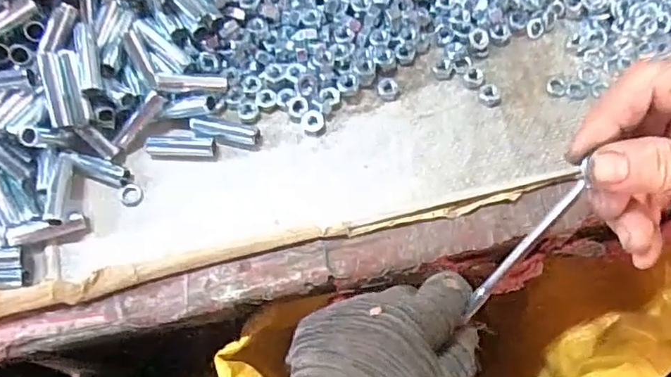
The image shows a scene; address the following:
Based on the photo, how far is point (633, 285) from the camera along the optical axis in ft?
1.364

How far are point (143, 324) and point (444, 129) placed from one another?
218 mm

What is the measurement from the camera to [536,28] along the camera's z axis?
37.3 centimetres

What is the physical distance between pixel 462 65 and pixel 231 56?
153 mm

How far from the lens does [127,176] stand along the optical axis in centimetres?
34.9

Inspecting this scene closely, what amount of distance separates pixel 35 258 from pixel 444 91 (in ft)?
0.891

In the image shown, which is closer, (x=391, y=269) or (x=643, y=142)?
(x=643, y=142)

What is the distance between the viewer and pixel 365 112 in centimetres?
36.2

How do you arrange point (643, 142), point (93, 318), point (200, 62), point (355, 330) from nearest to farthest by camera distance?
point (643, 142) < point (355, 330) < point (93, 318) < point (200, 62)

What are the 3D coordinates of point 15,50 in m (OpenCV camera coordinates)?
(-0.184, -0.079, 0.331)

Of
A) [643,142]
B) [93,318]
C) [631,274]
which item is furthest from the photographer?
[631,274]

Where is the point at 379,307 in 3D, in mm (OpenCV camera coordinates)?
(22, 59, 267)

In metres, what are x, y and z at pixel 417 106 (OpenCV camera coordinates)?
(0.055, -0.053, 0.361)

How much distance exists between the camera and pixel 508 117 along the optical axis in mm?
354

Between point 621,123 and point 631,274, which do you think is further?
point 631,274

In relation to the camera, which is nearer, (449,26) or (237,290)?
(237,290)

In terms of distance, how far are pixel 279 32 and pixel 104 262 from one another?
0.183 m

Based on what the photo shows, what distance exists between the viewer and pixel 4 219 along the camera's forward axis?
32.6cm

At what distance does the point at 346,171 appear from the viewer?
34.9 centimetres

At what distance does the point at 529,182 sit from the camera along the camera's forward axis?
0.336m

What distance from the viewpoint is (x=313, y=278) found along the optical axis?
323mm

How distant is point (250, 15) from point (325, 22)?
0.049m

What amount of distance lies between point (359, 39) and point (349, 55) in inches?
0.52
